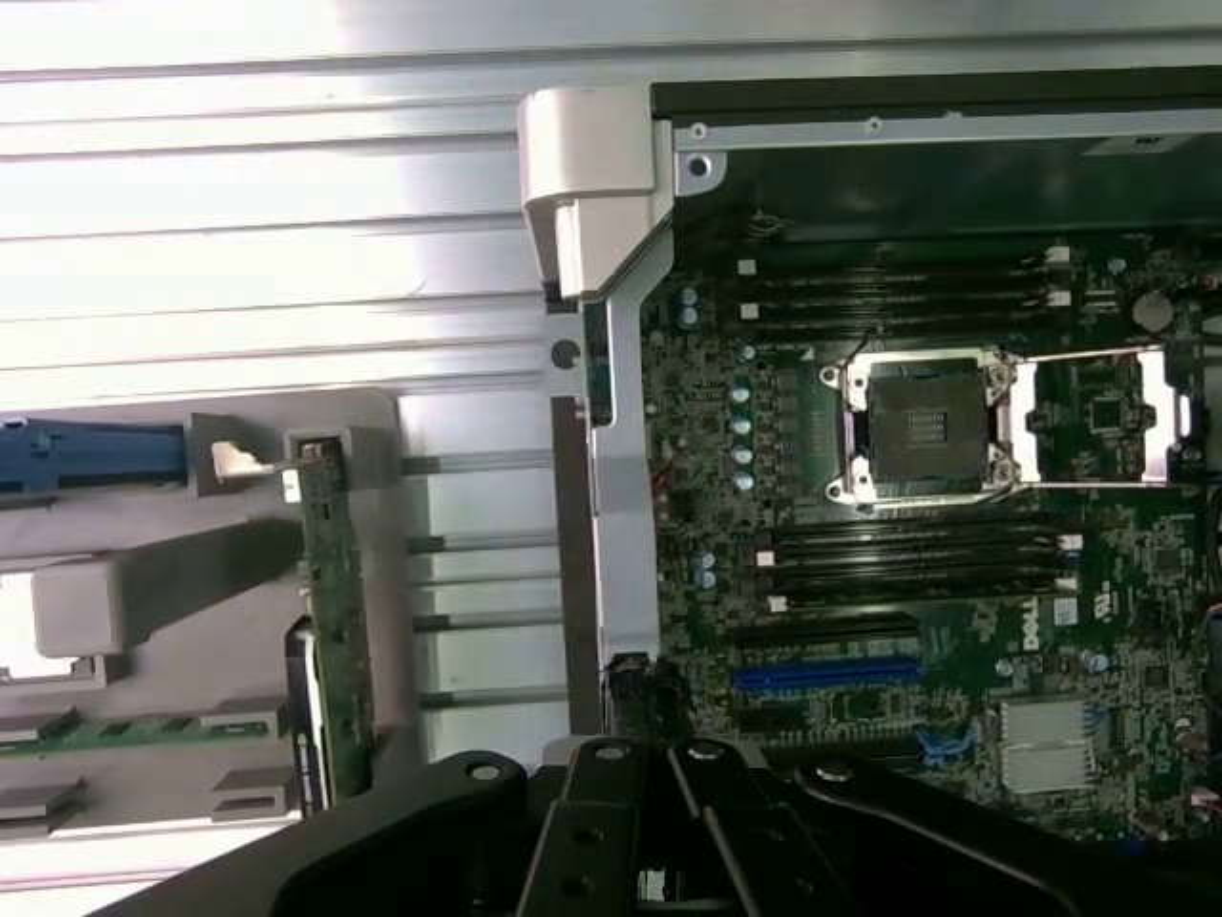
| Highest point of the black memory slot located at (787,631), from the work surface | 2.1 cm |
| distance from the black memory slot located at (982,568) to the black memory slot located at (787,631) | 10.0 cm |
